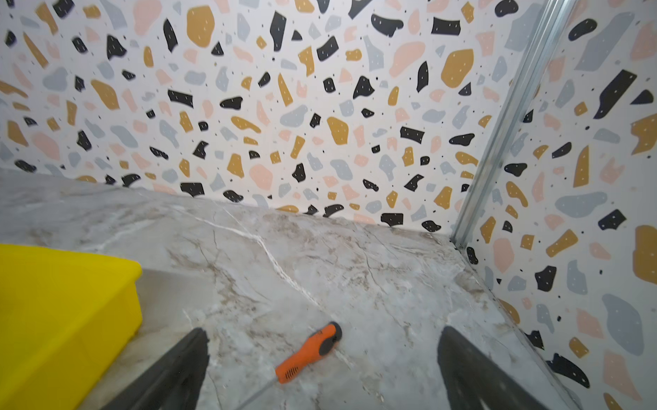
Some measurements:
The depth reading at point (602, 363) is 31 cm.
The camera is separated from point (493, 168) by 52 cm.
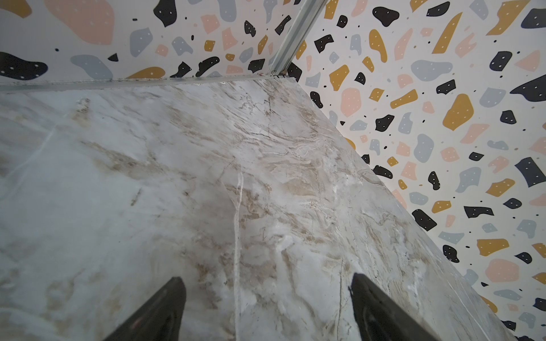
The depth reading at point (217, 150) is 24 cm.
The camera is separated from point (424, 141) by 40 cm.
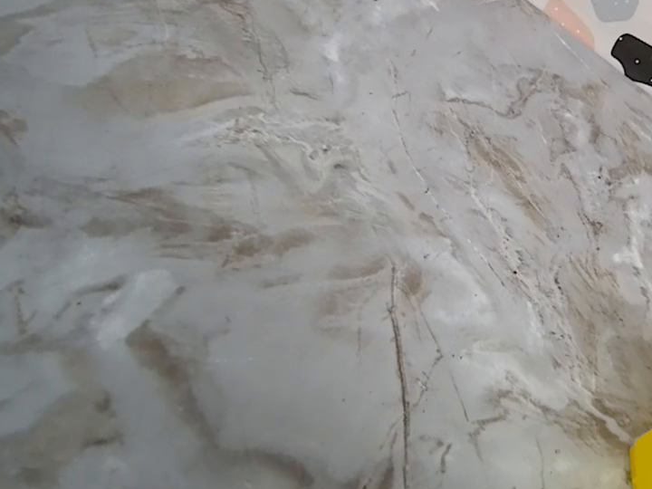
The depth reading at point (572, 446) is 23 cm.
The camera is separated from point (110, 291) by 20 cm.
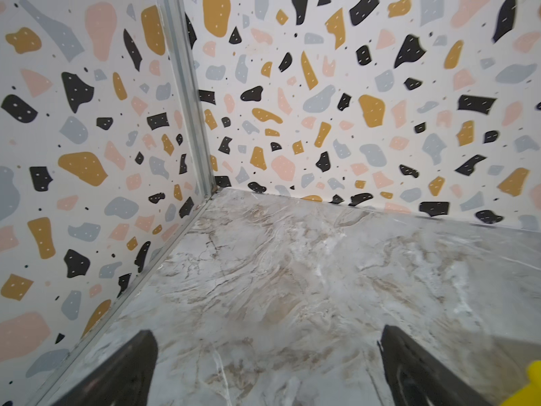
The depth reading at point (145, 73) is 38 cm.
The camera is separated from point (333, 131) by 44 cm.
